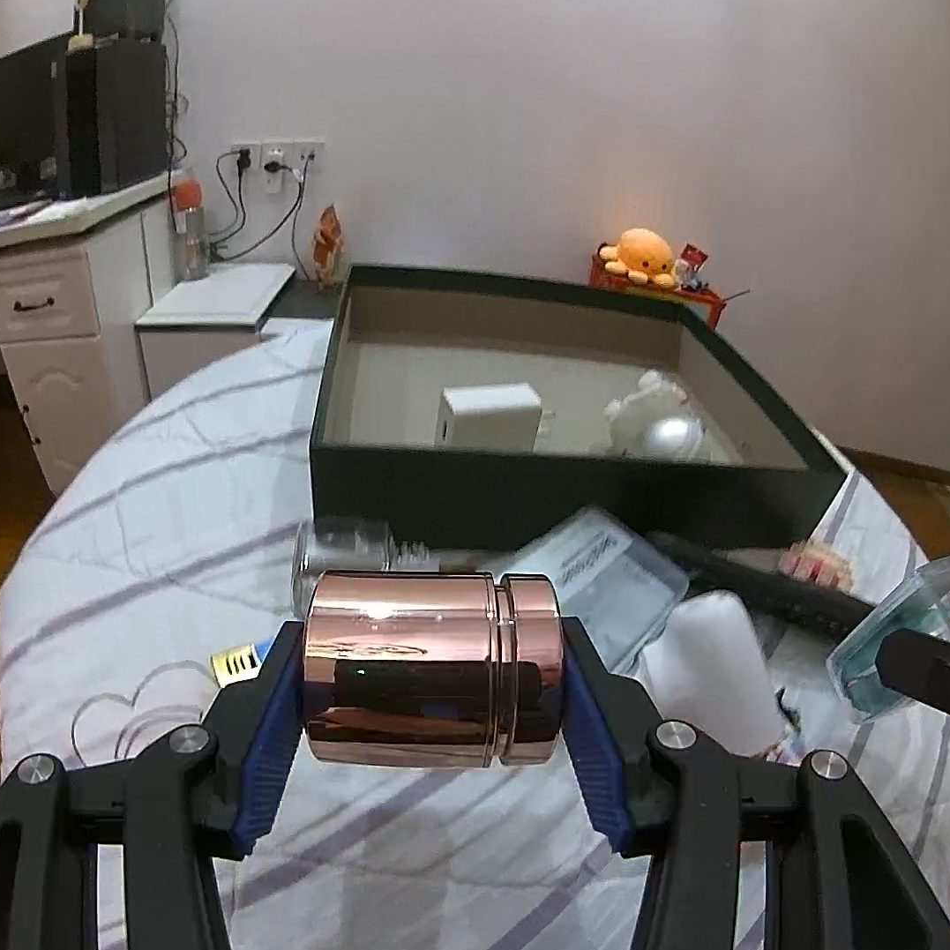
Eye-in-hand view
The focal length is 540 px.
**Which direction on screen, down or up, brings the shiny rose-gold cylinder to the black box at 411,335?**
Up.

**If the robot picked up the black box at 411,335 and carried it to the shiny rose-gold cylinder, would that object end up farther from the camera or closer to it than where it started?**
Closer.

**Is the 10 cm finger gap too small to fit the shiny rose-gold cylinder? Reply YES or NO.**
NO.

